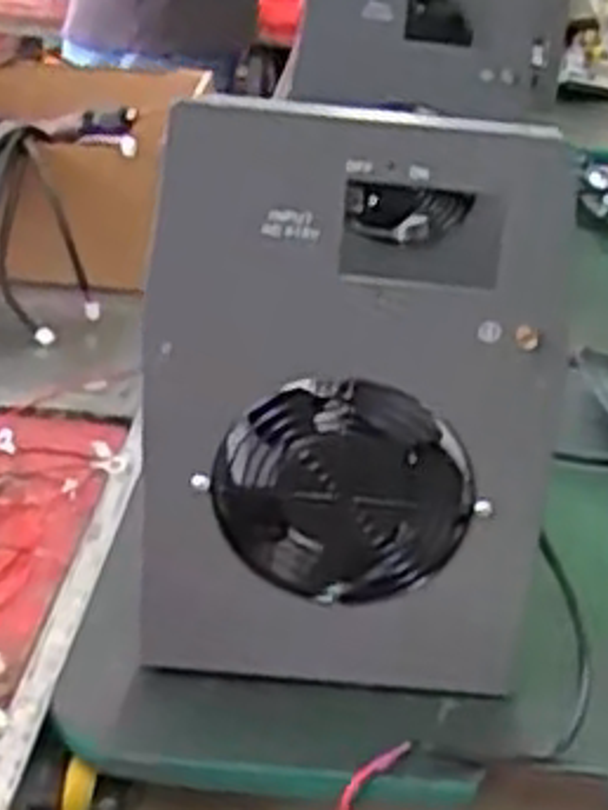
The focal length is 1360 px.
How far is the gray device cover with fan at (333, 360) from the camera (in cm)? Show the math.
Edge pixels: (363, 109), (363, 687)
Actual size ≈ 32.7 cm
Size in pixels = 687 − 109 = 578 px
Depth = focal length × actual size ÷ size in pixels = 1360 × 32.7 ÷ 578 = 76.9 cm
